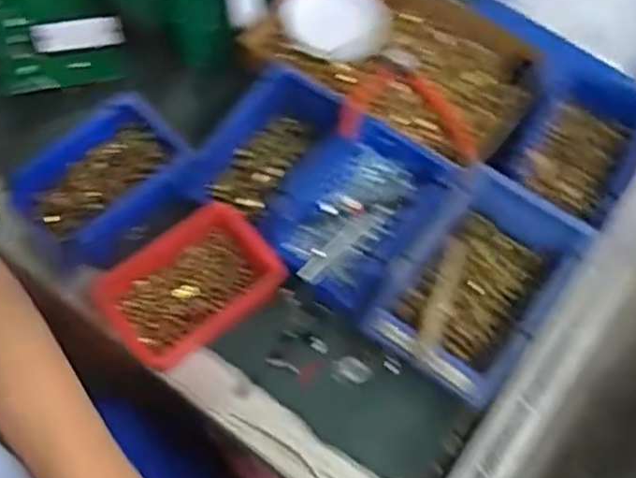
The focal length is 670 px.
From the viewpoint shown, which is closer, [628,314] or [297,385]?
[297,385]

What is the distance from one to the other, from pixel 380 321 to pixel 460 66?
29.6 centimetres

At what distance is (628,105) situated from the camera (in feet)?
2.24

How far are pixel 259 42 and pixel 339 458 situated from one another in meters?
0.43

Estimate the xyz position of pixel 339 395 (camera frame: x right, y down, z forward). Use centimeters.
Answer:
(1.9, 14.1, 60.8)

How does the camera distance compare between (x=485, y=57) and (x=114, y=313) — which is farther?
(x=485, y=57)

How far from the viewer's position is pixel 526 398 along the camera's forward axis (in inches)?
25.67

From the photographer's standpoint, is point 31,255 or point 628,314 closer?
point 31,255

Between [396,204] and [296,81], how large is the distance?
15.7cm

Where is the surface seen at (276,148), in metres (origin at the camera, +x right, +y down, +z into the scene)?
(-0.044, -0.093, 0.692)

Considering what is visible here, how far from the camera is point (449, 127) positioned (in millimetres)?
683

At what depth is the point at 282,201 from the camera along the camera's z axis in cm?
62.5

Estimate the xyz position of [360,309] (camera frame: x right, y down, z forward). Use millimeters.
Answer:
(36, 62, 600)

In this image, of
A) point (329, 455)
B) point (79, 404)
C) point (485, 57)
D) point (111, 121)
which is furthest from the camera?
point (485, 57)

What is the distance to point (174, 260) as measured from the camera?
633mm

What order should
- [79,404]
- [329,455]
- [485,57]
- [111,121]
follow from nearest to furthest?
[79,404], [329,455], [111,121], [485,57]

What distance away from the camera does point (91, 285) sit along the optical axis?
615 millimetres

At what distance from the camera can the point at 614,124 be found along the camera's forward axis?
69.6 cm

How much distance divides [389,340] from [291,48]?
33.6 centimetres

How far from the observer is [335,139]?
0.65 metres

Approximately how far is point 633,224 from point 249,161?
0.41 meters

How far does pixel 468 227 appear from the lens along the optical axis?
649mm

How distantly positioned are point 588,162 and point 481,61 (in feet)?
0.49
